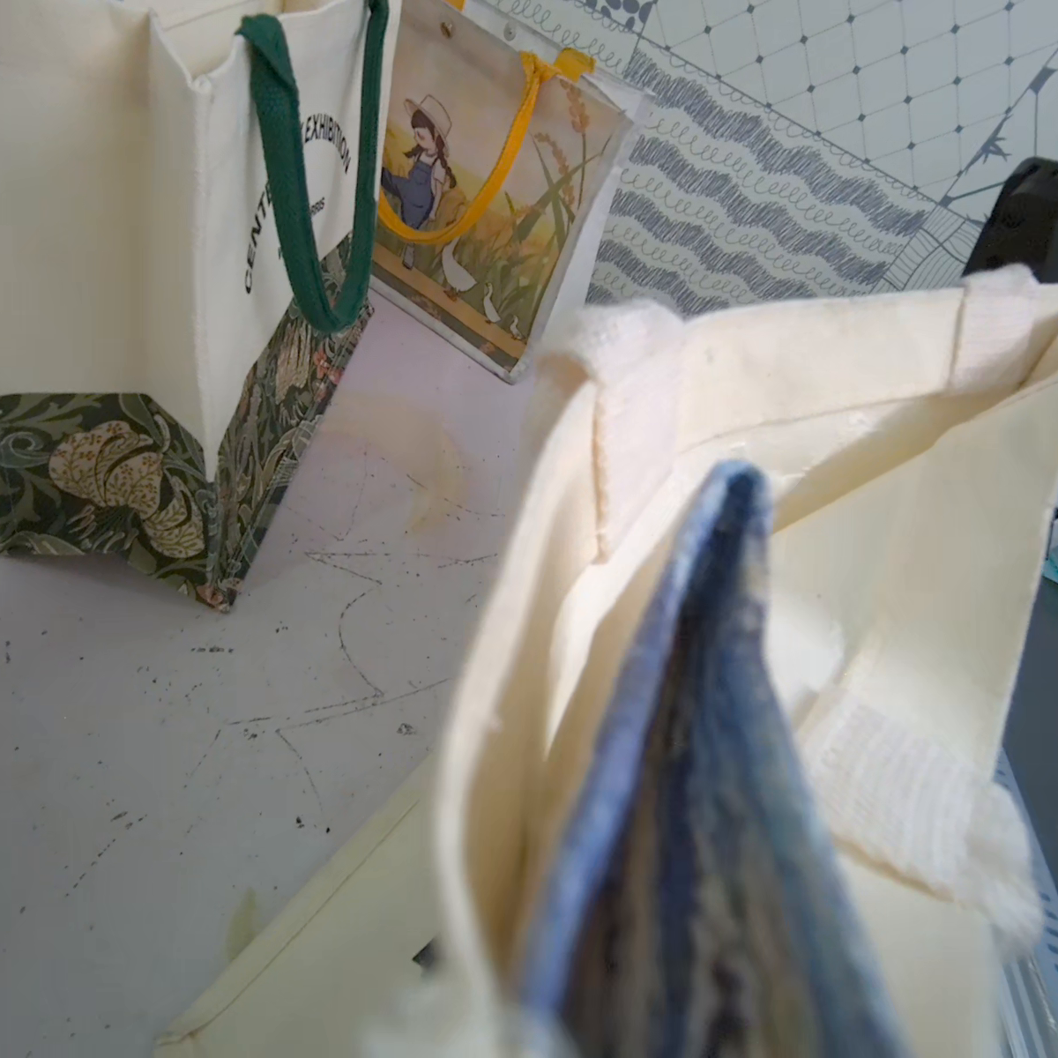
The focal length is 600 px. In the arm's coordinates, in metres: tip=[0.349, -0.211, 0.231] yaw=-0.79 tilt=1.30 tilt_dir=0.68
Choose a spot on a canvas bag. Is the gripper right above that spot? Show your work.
Canvas bag: at (909, 409)
Going straight down, the gripper lands at: (361, 1050)
Gap right in the image ≈ 0.096 m
Gap up in the image ≈ 0.104 m
Image right, in the arm's axes = (cos(yaw), sin(yaw)) = (cos(-0.79), sin(-0.79)) = (0.704, -0.710)
Image up, in the arm's axes = (-sin(yaw), cos(yaw)) = (0.710, 0.704)
Move = gap right × image right + gap up × image up = 0.096 × (0.704, -0.710) + 0.104 × (0.710, 0.704) = (0.141, 0.005) m
Goal = tip + move = (0.349, -0.211) + (0.141, 0.005) = (0.490, -0.206) m
Distance to move = √(0.141² + 0.005²) = 0.141 m
Lined up (within 0.02 m)? 0.141 ≥ 0.02, so no
